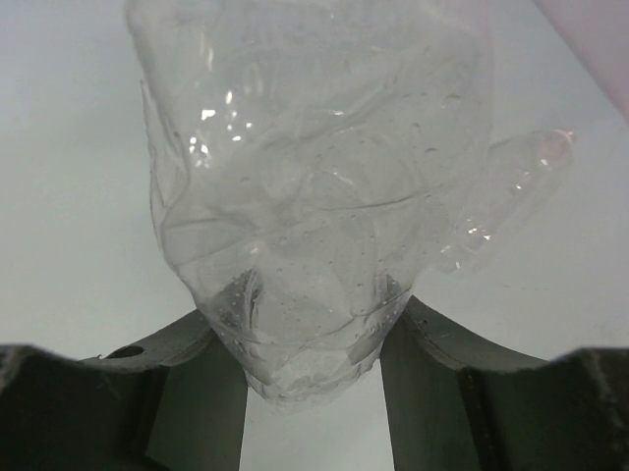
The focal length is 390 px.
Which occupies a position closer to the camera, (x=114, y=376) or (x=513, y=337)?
(x=114, y=376)

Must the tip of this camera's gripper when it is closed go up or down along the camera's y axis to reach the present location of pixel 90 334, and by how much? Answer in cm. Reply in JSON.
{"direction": "down", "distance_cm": 5.0}

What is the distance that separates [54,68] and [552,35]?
571mm

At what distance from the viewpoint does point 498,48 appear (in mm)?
464

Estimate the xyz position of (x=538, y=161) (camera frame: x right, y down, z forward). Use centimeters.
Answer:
(23.6, -8.3, 41.1)

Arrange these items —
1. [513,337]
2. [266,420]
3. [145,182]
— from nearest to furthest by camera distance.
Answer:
[266,420]
[145,182]
[513,337]

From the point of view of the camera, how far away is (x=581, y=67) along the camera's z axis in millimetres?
494

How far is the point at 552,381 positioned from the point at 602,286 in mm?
444

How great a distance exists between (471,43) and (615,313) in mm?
340

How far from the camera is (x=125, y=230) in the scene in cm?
29.1

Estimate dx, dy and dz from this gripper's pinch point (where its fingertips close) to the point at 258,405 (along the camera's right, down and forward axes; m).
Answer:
(-0.042, 0.105, 0.127)

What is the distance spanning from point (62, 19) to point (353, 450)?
1.413 ft

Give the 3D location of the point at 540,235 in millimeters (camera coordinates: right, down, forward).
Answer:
(227, -2, 391)

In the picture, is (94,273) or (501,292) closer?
(94,273)

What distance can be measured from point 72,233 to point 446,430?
0.299 m

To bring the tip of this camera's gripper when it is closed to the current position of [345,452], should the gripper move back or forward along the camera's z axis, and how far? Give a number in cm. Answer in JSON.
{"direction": "forward", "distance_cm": 13.2}

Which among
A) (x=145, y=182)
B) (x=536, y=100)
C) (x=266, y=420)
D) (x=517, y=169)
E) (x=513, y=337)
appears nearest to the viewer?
(x=266, y=420)

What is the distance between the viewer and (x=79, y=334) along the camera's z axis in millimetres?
263

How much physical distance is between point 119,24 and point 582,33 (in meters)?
0.543

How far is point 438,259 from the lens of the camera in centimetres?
35.3

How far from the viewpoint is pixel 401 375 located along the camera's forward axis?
99 millimetres

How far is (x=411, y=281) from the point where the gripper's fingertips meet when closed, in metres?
0.212

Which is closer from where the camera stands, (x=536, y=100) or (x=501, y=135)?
(x=501, y=135)

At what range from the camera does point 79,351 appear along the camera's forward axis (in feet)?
0.851

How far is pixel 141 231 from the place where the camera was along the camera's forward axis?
29.4 centimetres

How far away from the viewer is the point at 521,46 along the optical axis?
47.6 centimetres

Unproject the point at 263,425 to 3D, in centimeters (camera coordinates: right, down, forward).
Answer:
(-4.0, 13.4, 27.4)
